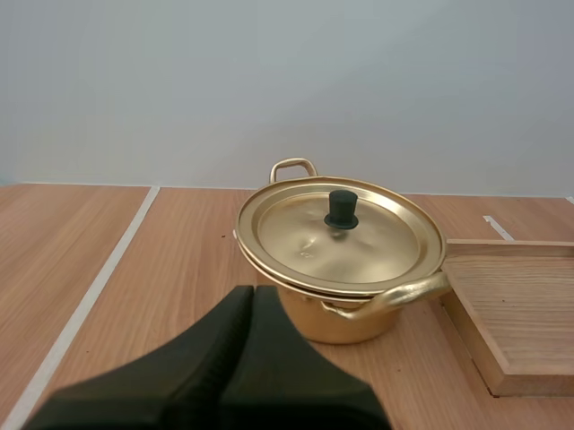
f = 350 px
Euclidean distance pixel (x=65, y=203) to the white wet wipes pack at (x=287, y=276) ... can't see any white wet wipes pack
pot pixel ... (x=336, y=325)
